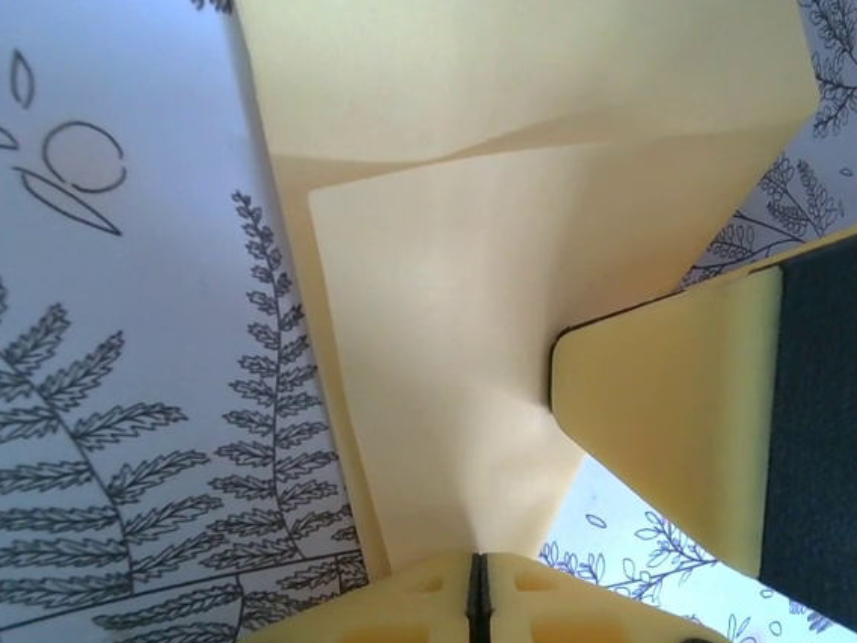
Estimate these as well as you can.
* **EE vertical move in image to aim at the upcurled yellow paper sheet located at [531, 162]:** up
* **forward reach from the gripper tips to the upcurled yellow paper sheet:** 23 mm
